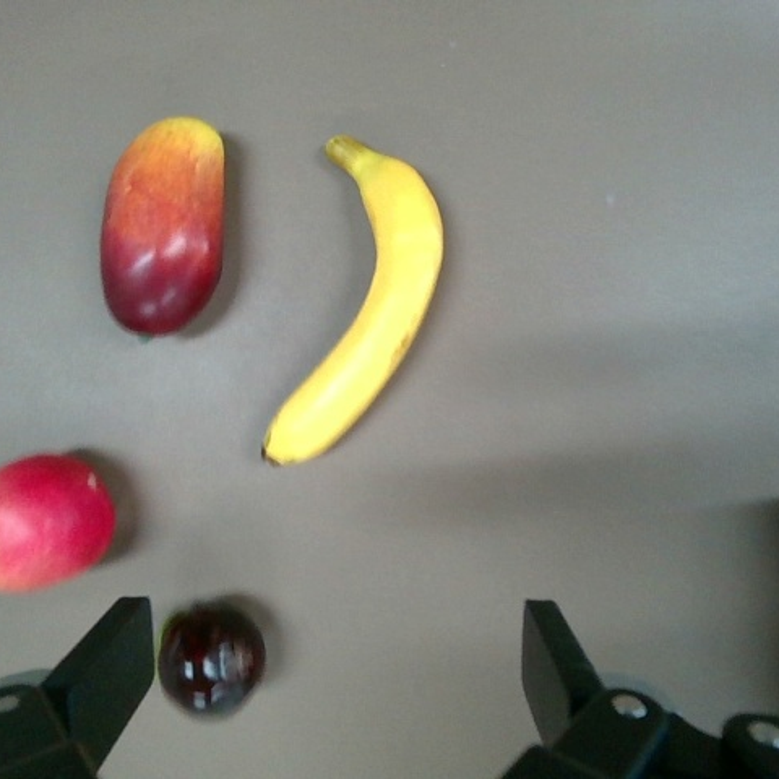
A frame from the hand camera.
With respect to the picture, does the small dark fruit at pixel (211, 658) head down or up to reach the pinkish-red round fruit at pixel (36, 520)? Return JSON. -> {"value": "up"}
Getting the small dark fruit at pixel (211, 658) to the pinkish-red round fruit at pixel (36, 520) means moving it which way on screen, right or left? Return JSON. -> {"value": "left"}
